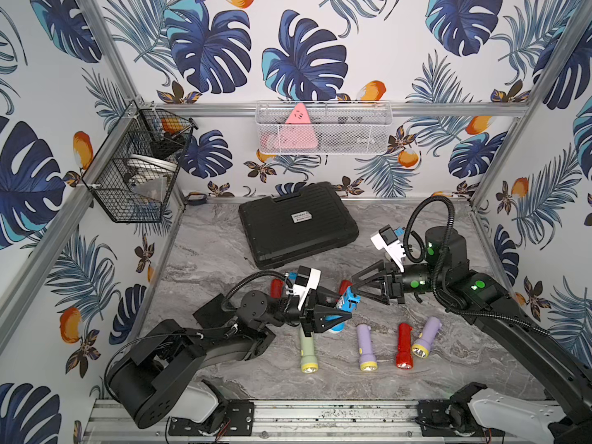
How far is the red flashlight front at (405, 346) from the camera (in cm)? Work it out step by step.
True size ≈ 12.7 cm
Opposite edges: (405, 322), (405, 370)
Size in the image = 370 − 322 = 48 px
Focal length ≈ 310 px
Distance from the camera = focal length × true size ÷ size in the image = 310 × 12.7 ÷ 48 = 82.0 cm
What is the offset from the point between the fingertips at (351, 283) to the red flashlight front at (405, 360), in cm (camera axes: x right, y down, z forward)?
16.3, 23.0, 16.4
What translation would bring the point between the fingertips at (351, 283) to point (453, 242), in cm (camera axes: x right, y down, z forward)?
16.4, -9.0, -11.4
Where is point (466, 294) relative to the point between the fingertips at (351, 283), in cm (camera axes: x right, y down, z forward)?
17.9, -0.2, -13.0
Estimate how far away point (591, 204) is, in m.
0.745
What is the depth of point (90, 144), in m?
0.768
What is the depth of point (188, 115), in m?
0.953
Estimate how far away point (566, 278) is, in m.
0.822
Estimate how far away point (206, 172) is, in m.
1.185
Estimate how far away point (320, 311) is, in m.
0.626
